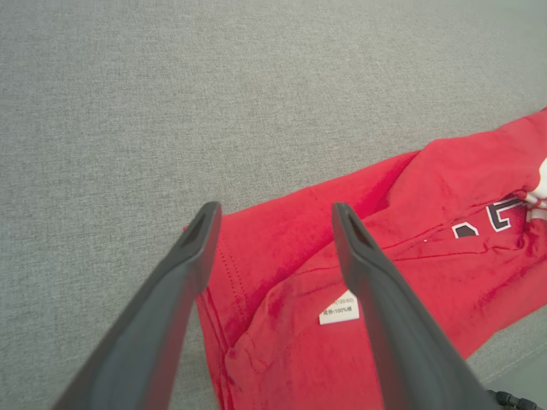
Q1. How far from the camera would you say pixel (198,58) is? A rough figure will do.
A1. About 23 cm

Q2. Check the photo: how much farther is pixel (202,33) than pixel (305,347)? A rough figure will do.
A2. About 8 cm

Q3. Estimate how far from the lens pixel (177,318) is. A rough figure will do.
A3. About 7 cm

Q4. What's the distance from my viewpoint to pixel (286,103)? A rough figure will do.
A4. About 23 cm

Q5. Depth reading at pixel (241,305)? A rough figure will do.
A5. About 16 cm

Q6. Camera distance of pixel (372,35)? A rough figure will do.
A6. About 30 cm

